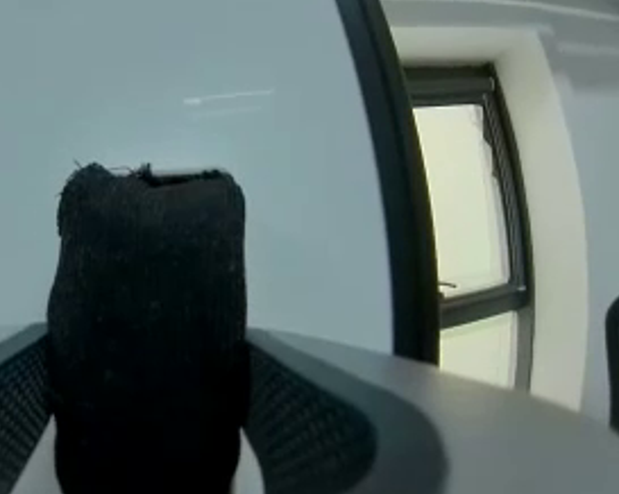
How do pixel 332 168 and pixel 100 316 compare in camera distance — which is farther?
pixel 332 168

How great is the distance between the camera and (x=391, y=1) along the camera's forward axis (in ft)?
3.513

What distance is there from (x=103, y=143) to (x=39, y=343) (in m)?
0.095

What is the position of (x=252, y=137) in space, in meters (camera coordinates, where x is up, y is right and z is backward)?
(0.047, -0.023, -0.144)

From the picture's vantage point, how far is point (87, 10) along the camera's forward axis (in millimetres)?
118

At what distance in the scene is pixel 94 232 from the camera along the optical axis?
0.256 feet

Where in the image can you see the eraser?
(148,336)

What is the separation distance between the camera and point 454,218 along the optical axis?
1.435m

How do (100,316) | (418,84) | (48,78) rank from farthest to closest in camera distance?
(418,84) > (48,78) > (100,316)

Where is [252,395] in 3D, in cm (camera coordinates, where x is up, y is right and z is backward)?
(-4.1, -1.3, -9.6)

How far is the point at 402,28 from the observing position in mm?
1098

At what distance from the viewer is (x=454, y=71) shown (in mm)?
1468

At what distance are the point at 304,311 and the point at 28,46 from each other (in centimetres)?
18.8

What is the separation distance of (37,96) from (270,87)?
0.115 meters

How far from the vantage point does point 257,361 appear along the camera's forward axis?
9.3 cm

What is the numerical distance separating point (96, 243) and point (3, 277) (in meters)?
0.089

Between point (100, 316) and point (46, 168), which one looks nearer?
point (100, 316)

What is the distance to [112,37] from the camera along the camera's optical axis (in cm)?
12.4
